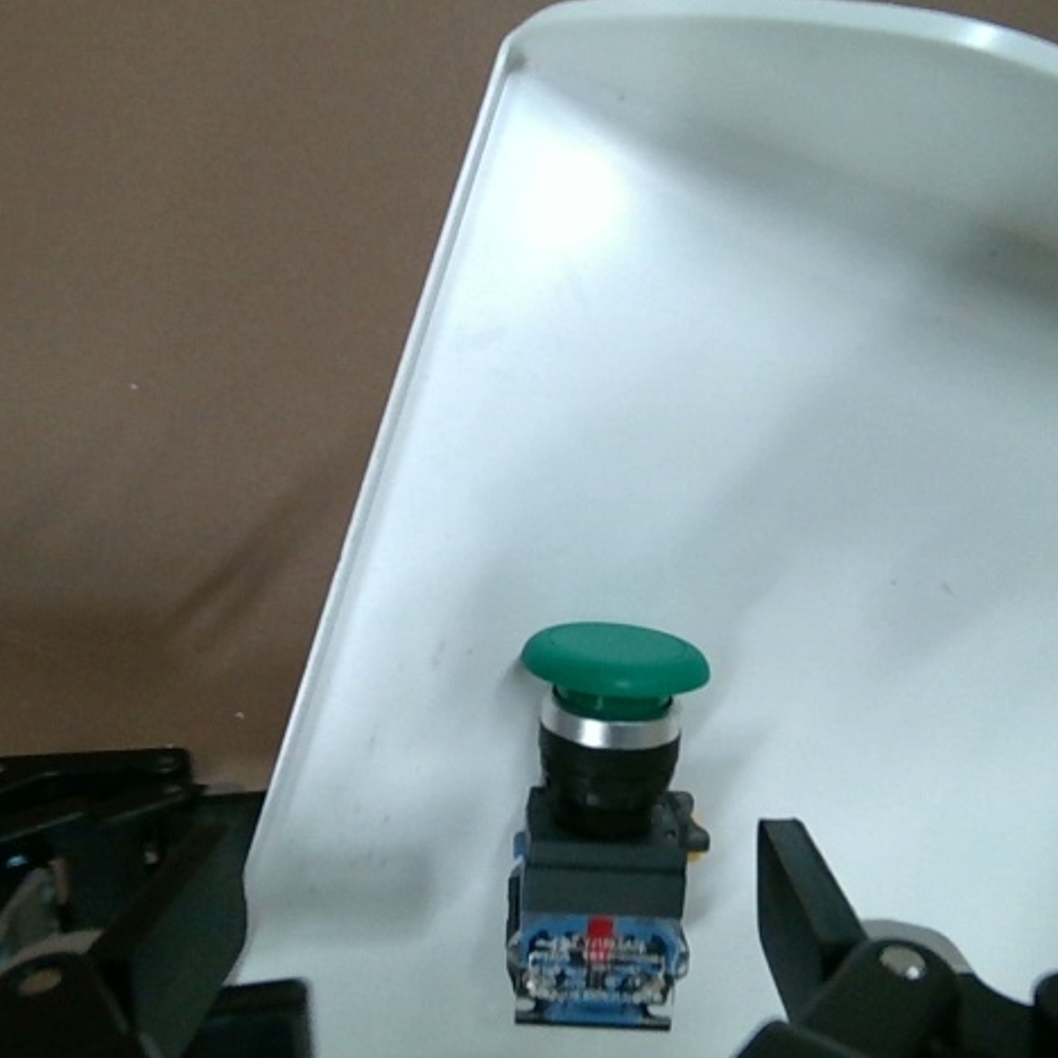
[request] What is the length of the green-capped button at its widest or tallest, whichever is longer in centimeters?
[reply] 3.8 centimetres
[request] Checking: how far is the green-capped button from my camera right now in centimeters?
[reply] 18.1 centimetres
